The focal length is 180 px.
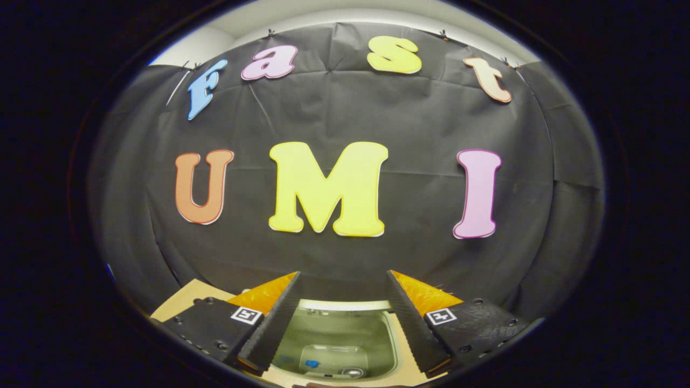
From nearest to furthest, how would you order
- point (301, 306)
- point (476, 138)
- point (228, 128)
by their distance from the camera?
1. point (301, 306)
2. point (476, 138)
3. point (228, 128)

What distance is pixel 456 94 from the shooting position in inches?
14.54

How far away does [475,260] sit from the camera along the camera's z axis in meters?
0.43

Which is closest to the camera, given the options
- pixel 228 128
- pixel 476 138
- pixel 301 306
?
pixel 301 306

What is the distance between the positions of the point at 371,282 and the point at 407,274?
0.12 m

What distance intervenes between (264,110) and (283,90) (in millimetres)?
104

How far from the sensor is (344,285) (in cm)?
49.1

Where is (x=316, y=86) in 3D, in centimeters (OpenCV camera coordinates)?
(-9.5, -41.2, 42.9)

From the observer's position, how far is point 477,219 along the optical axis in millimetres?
395

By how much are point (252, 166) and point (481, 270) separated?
2.900ft

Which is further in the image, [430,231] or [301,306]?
[430,231]

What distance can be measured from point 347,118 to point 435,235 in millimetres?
457

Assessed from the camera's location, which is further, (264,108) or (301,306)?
(264,108)

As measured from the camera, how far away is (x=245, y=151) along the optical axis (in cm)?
45.5

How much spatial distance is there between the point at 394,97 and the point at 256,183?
0.51 metres

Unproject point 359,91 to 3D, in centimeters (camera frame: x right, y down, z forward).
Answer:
(3.9, -37.3, 42.5)

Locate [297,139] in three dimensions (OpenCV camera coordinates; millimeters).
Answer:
(-141, -199, 456)

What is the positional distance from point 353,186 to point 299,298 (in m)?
0.37

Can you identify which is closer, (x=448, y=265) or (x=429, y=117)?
(x=429, y=117)

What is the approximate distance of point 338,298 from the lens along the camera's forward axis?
49.8 centimetres

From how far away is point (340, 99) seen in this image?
0.43 metres

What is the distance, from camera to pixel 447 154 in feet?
1.35

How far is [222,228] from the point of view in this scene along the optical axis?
0.46 metres
